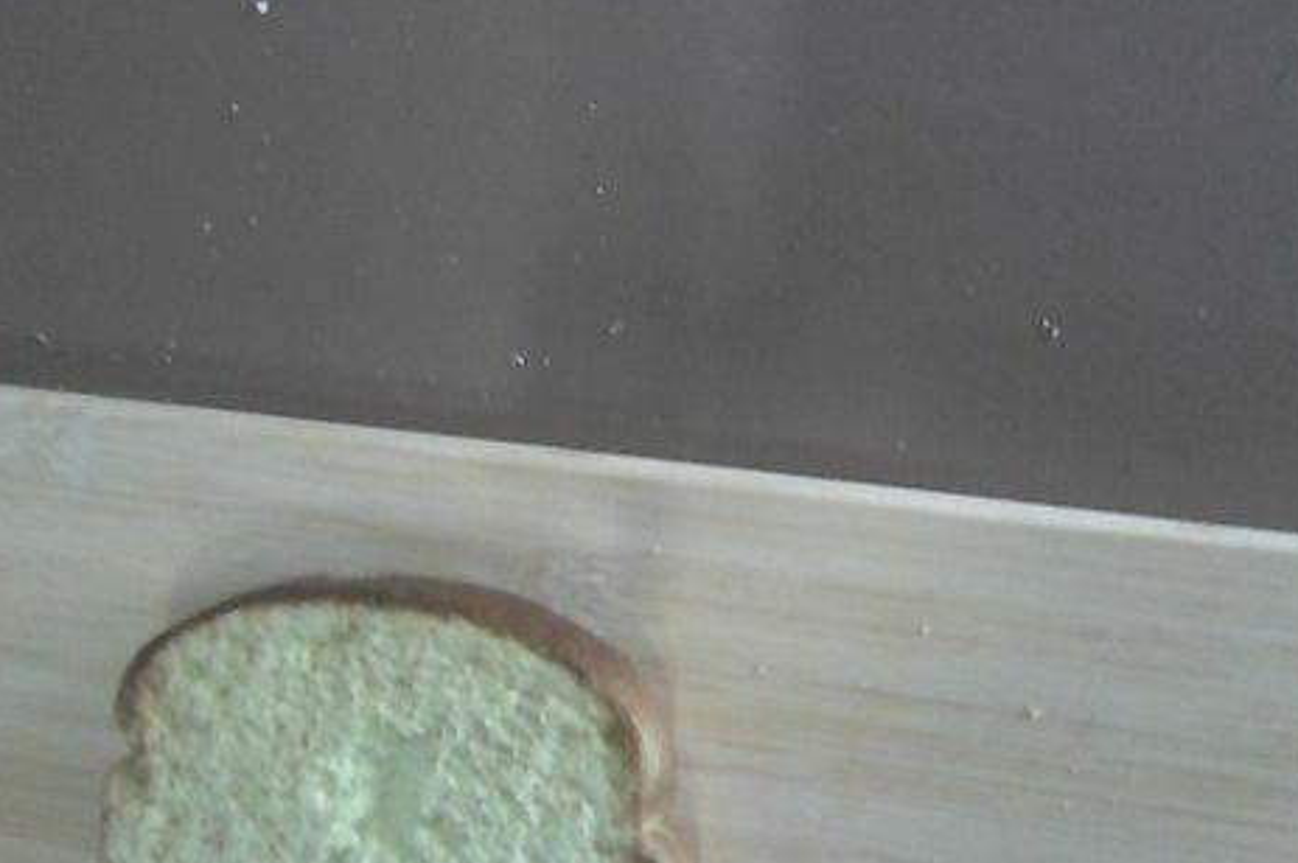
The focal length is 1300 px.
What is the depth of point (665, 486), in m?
0.25
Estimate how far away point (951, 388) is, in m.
0.25
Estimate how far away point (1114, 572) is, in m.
0.23
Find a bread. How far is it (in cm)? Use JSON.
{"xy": [391, 785], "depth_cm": 24.0}
